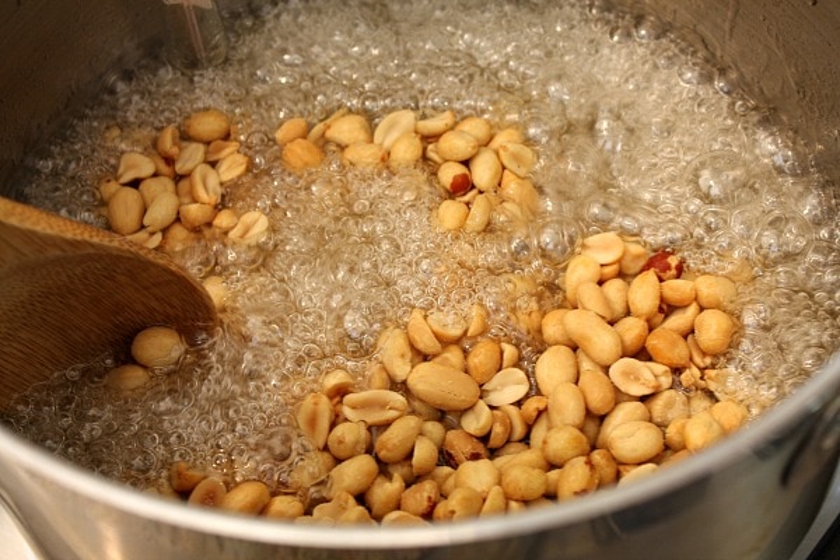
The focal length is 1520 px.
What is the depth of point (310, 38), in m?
0.429
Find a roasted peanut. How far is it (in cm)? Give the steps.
Position in the image: (443, 387)
Opposite edges: (409, 374), (478, 398)
Size in the image = sqrt((478 - 409)**2 + (398 - 374)**2) = 73 px
Physical size ~ 1.7 cm
Depth = focal length * physical size / size in the image = 1520 * 1.7 / 73 = 35.4 cm
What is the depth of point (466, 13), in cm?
43.1
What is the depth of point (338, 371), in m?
0.362
